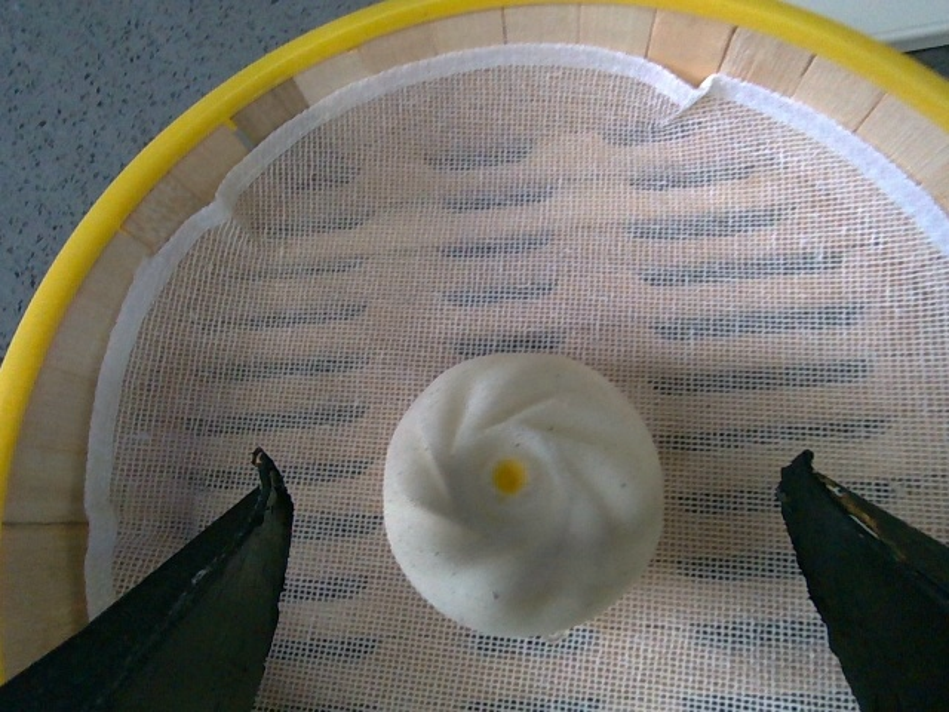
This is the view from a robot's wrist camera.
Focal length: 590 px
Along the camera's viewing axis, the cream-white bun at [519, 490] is 0.101 m out.
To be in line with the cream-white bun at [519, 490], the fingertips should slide 0.001 m left.
